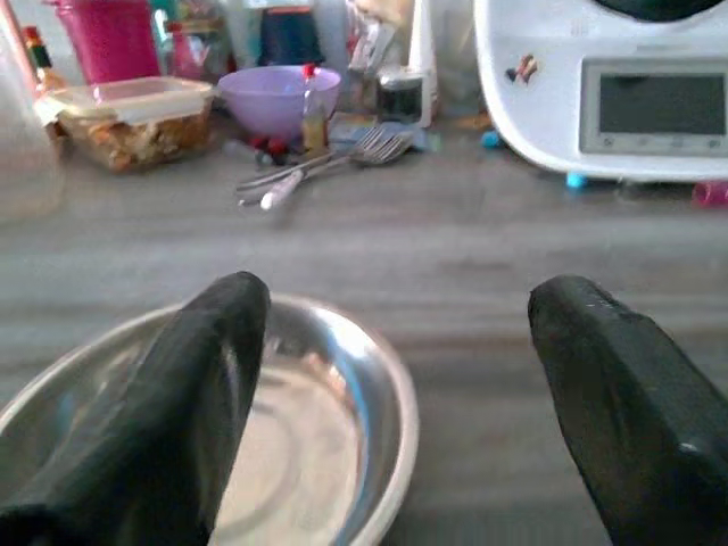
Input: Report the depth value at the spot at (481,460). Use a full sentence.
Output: From where the picture was taken, the spot at (481,460) is about 16.2 centimeters away.
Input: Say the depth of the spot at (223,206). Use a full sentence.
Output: The range from the camera to the spot at (223,206) is 36.7 centimeters.
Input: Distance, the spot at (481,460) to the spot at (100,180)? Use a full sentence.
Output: The straight-line distance between the spot at (481,460) and the spot at (100,180) is 41.7 centimeters.
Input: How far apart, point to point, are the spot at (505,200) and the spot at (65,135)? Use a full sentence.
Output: The 3D distance between the spot at (505,200) and the spot at (65,135) comes to 43.3 centimeters.
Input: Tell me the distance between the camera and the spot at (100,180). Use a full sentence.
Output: The spot at (100,180) has a depth from the camera of 42.7 centimeters.
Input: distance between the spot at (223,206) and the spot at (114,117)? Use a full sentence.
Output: Going straight from the spot at (223,206) to the spot at (114,117) covers 14.2 centimeters.
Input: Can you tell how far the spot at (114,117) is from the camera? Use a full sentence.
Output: In this image, the depth of the spot at (114,117) is roughly 40.5 centimeters.
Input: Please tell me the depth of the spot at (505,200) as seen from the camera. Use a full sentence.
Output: The picture puts the spot at (505,200) at a depth of 35.9 centimeters.
